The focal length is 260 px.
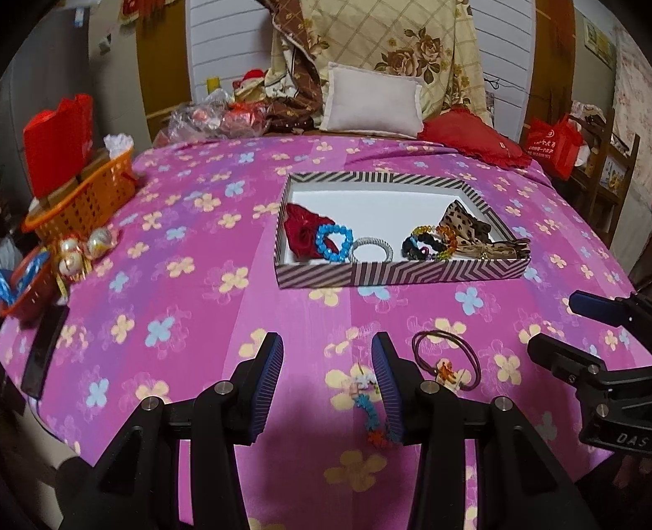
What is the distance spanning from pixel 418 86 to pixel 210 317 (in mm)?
1192

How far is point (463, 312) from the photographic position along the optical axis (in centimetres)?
24.8

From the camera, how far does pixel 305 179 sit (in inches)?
16.38

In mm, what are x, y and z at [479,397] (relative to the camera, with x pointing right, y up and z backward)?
(138, -118, -177)

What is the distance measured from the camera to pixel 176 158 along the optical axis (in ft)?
2.06

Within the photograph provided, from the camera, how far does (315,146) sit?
2.070 feet

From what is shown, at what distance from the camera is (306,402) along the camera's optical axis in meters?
0.18

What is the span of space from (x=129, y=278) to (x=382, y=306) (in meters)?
0.34

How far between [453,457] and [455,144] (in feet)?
2.90

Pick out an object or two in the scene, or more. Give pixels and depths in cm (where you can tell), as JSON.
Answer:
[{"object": "orange basket", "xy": [89, 197]}, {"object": "striped shallow box", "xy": [402, 278], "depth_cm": 26.7}, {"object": "blue bead bracelet", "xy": [332, 240]}, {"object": "small beaded strand", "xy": [369, 409]}, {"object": "silver hair tie", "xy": [371, 250]}, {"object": "red bow", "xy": [301, 233], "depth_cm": 29.1}]

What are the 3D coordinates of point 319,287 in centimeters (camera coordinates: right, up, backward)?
(-0.7, -2.4, -27.5)

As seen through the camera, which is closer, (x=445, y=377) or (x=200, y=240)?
(x=445, y=377)

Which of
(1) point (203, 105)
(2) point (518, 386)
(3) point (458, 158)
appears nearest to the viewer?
(2) point (518, 386)

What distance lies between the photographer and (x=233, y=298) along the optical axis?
0.869ft

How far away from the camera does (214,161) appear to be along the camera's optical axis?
586mm

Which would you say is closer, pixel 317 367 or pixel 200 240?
pixel 317 367

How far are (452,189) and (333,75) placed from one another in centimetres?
83.6

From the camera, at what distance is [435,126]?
2.602ft
